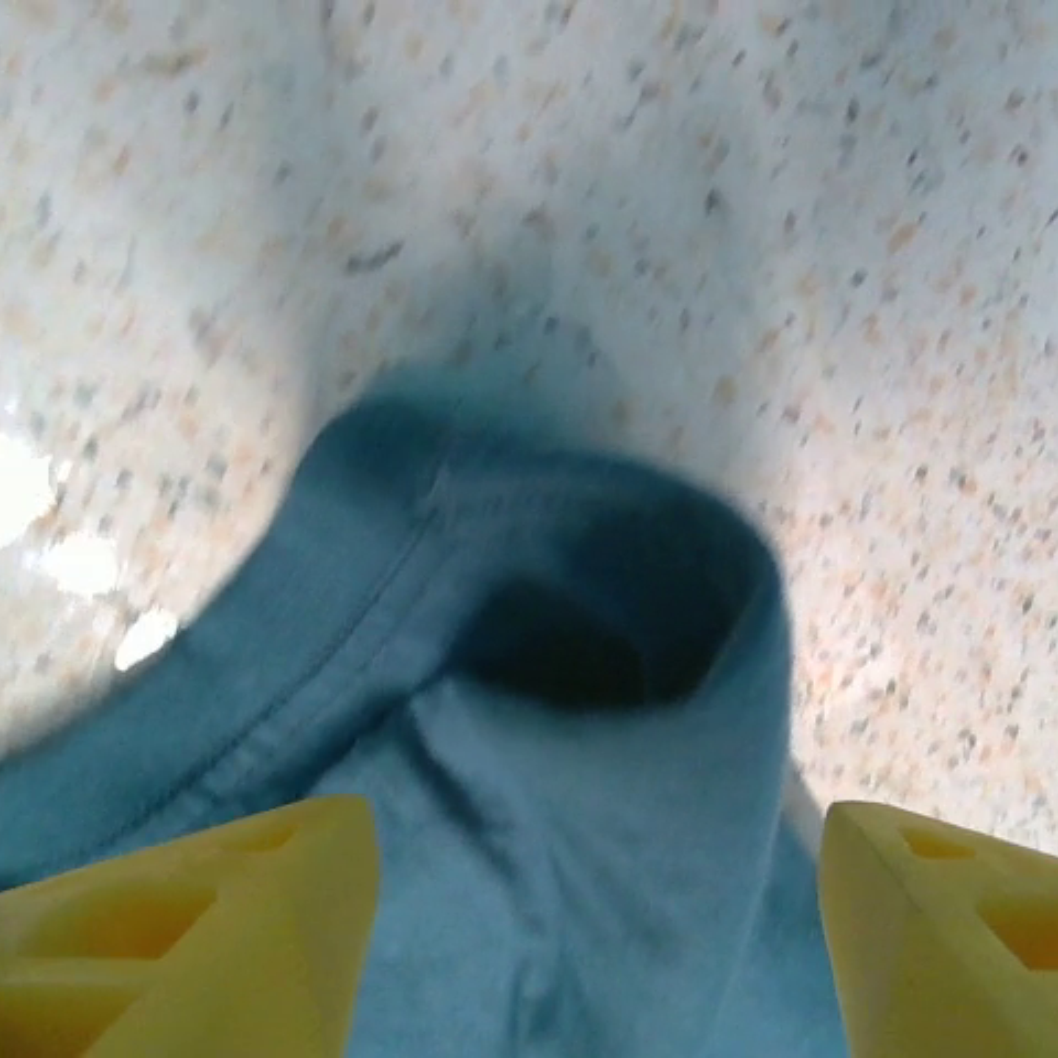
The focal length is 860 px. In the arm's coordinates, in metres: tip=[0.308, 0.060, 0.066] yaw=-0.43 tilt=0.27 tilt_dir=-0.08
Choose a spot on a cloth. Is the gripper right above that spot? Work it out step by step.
Cloth: at (510, 640)
Spot straight below the gripper: (525, 642)
Gap right in the image ~ -0.002 m
Gap up in the image ~ 0.000 m
Image right, in the arm's axes = (cos(yaw), sin(yaw)) = (cos(-0.43), sin(-0.43)) = (0.909, -0.417)
Image up, in the arm's axes = (-sin(yaw), cos(yaw)) = (0.417, 0.909)
Move = gap right * image right + gap up * image up = -0.002 * (0.909, -0.417) + 0.000 * (0.417, 0.909) = (-0.002, 0.001) m
New position = tip + move = (0.308, 0.060) + (-0.002, 0.001) = (0.306, 0.061) m
Length of the move = sqrt((-0.002)**2 + 0.001**2) = 0.002 m
Lined up (within 0.02 m)? 0.002 < 0.02, so yes
